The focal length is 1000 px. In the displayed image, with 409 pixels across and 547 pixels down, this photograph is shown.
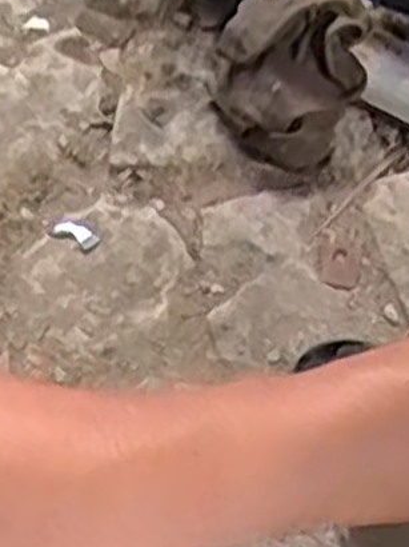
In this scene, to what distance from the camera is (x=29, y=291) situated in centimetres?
93.5

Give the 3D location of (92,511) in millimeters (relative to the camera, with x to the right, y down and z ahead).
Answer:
(-28, 58, 241)

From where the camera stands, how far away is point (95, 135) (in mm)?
1012

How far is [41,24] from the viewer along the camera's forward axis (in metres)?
1.09

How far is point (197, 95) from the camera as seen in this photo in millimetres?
1004

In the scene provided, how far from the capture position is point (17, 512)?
236mm

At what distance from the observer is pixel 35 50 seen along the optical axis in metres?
1.08

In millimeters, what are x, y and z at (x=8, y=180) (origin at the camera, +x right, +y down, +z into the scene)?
(-189, -87, 1003)

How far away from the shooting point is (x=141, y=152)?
3.253ft

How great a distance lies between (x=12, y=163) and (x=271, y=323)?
0.31 m

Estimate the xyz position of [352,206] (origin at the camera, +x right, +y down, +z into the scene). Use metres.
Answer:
(0.139, -0.062, 0.955)

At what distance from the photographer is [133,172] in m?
0.98

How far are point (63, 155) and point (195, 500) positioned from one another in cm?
78.8

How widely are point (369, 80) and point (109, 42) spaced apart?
10.88 inches

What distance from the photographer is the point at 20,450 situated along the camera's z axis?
243 millimetres

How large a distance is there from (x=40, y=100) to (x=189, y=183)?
0.18 meters

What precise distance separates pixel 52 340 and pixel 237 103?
0.28 metres
